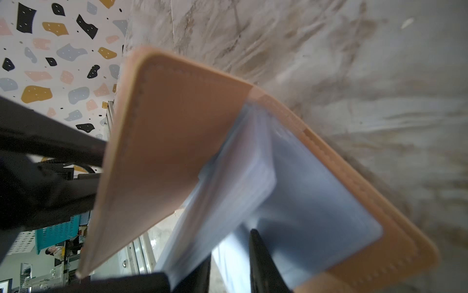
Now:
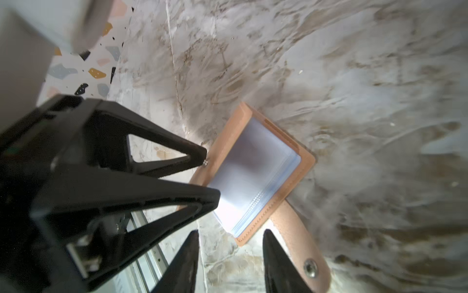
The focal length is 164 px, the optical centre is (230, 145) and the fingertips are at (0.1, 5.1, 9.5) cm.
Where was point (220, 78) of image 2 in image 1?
[230, 51]
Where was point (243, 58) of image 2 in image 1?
[269, 10]
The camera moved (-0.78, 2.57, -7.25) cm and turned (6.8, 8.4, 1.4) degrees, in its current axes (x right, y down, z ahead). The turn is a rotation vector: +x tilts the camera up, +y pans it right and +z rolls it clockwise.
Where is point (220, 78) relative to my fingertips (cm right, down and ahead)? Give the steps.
In image 1: (230, 51)
Lens distortion: small
Without the rotation = (230, 51) rotated by (-6.8, -8.4, -1.4) degrees = (204, 75)
Disparity in x = 204 - 220 = -16 px
Pixels from centre = 204 - 230 = -26 px
Depth = (focal length * move right - pixels from centre * move ahead) / disparity = (164 * (-0.78) - (-26) * (-7.25)) / (-16) = (-127.92 - 188.5) / (-16) = -316.42 / (-16) = 19.8 cm
Right of the camera ≈ -1.3 cm
Down from the camera ≈ -7.5 cm
From the fingertips = (right, down, depth) - fingertips = (-1.3, -7.5, 19.8) - (0.1, 5.1, 9.5) = (-1.4, -12.6, 10.3) cm
Would closing now pinch that exact spot? no
